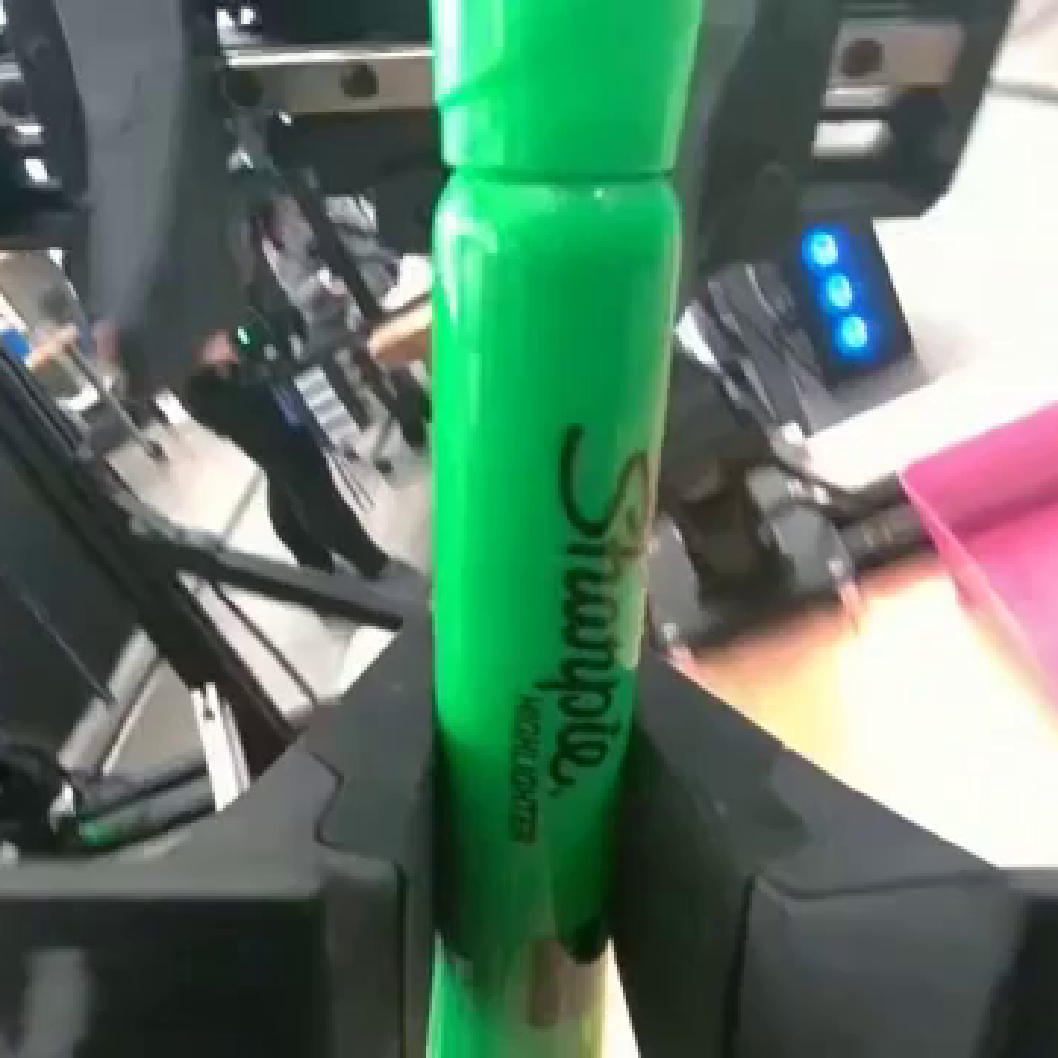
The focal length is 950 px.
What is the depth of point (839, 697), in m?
0.517
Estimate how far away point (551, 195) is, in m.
0.060
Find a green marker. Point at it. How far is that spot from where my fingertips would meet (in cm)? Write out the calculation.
Where the fingertips would meet: pixel (510, 690), depth ~ 10.9 cm
Green marker: pixel (559, 504), depth ~ 6.7 cm
Ahead = object depth - fingertip depth = 6.7 - 10.9 = -4.2 cm
Right of the fingertips ~ 0.0 cm
Down from the fingertips ~ -2.0 cm
Total distance = sqrt(ahead**2 + right**2 + down**2) = sqrt((-4.2)**2 + 0.0**2 + (-2.0)**2) = 4.7 cm
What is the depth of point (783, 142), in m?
0.151
